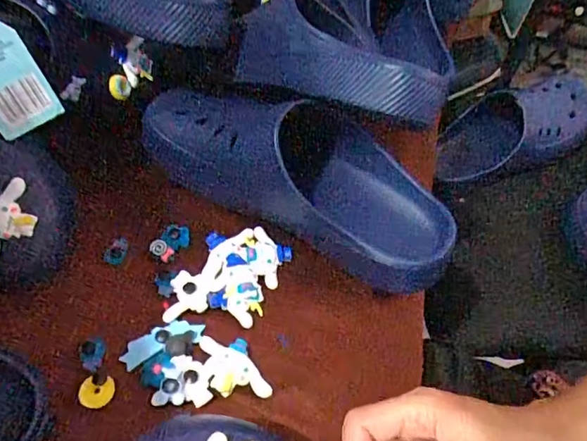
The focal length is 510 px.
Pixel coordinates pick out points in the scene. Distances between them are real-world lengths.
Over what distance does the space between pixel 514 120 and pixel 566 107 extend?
96 millimetres

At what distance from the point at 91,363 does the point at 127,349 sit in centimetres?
2.7

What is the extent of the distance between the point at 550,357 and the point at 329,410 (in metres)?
0.411

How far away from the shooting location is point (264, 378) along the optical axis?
373mm

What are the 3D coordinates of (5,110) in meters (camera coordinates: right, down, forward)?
(-0.216, -0.083, 0.382)

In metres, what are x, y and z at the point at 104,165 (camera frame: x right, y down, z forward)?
(-0.177, -0.051, 0.478)

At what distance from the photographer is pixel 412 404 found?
0.928 ft

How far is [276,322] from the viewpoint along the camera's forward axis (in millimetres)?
412

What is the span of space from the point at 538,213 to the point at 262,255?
1.446 feet

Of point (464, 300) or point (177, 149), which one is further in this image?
point (464, 300)

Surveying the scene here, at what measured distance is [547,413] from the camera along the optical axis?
0.287 metres

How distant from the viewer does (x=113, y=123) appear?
0.498m

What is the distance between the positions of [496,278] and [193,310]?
45.1 cm

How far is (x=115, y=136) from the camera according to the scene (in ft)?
1.620

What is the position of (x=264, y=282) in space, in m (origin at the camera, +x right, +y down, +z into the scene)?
(-0.025, 0.052, 0.427)

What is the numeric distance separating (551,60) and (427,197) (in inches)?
57.54

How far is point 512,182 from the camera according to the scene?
0.732 meters

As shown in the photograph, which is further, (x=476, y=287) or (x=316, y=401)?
(x=476, y=287)

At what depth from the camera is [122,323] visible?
40.2 centimetres

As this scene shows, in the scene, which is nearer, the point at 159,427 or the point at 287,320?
the point at 159,427

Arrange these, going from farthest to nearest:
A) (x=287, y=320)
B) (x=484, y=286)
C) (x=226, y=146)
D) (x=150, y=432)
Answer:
(x=484, y=286) > (x=226, y=146) > (x=287, y=320) > (x=150, y=432)

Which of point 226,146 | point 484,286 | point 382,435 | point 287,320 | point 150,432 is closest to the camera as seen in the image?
point 382,435

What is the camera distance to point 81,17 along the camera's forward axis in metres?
0.458
